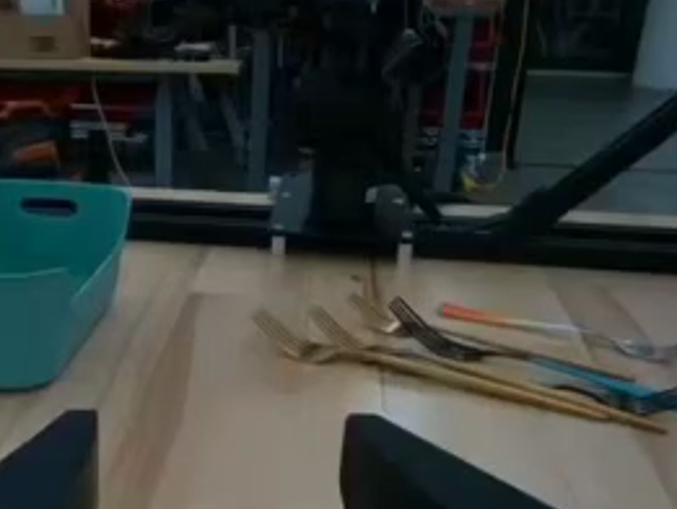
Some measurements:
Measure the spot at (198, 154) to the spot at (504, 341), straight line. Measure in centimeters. Looks like 290.6cm.
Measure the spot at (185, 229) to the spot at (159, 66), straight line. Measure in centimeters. Looks like 223.2cm.
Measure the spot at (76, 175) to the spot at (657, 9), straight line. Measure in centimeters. Looks like 351.6cm.
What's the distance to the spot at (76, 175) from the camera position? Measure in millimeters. About 2909mm from the camera.
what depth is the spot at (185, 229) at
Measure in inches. About 30.0in.
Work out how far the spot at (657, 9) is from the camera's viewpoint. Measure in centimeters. The spot at (657, 9) sits about 505.7cm away.
